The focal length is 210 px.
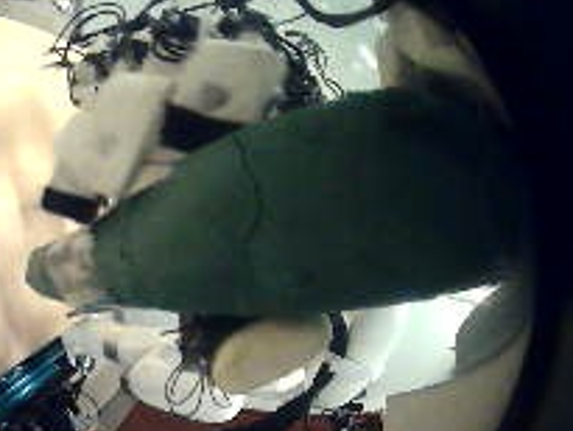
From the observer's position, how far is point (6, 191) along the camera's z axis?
0.430 feet

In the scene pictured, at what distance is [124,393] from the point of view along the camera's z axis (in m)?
0.941

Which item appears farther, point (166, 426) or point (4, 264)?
point (166, 426)

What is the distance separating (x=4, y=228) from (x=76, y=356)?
1.234ft

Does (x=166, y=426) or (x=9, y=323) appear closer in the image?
(x=9, y=323)

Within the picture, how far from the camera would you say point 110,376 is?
0.932 meters

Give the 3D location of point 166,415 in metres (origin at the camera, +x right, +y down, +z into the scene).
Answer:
(-0.596, 1.362, 0.872)

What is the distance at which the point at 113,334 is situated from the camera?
28.5 cm

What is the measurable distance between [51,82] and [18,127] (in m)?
0.174

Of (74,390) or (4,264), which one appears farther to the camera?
(74,390)

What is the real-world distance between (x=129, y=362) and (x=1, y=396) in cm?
30.5

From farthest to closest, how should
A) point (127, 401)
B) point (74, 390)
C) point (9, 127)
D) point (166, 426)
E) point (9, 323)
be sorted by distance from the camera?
1. point (127, 401)
2. point (166, 426)
3. point (74, 390)
4. point (9, 127)
5. point (9, 323)

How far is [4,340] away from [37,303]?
101 mm

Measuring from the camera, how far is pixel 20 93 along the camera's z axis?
0.159 meters

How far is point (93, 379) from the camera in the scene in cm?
74.6

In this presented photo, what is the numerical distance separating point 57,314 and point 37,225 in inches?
7.96

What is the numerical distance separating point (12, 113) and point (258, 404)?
69.09 inches

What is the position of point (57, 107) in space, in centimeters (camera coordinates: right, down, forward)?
(-44.9, -29.8, 26.2)

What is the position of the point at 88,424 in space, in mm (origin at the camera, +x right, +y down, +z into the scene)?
(-474, 642, 226)

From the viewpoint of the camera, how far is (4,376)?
0.050 metres

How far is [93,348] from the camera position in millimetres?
256

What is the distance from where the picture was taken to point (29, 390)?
9.2cm

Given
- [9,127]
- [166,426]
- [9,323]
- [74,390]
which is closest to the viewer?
[9,323]
